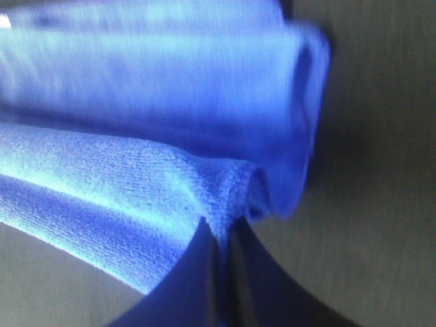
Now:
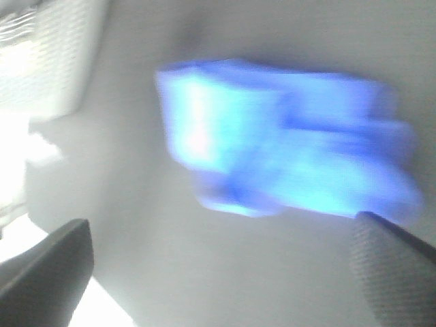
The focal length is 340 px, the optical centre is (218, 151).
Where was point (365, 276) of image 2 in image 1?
moved
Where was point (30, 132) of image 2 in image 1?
out of view
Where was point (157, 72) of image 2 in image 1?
out of view
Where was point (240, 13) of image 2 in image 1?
out of view
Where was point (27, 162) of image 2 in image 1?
out of view
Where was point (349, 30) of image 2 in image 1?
out of view
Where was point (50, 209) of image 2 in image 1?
out of view
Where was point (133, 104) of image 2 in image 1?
out of view
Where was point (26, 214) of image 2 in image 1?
out of view
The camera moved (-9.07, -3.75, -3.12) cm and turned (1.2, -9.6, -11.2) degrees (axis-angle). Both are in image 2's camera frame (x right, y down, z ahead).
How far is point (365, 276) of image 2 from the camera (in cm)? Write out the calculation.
Same point in image 1: it moved, so can't triangulate
Depth by eye: about 11.1 cm
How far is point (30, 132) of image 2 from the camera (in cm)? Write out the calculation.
Same point in image 1: out of view, so can't triangulate
Depth by eye: about 61.1 cm
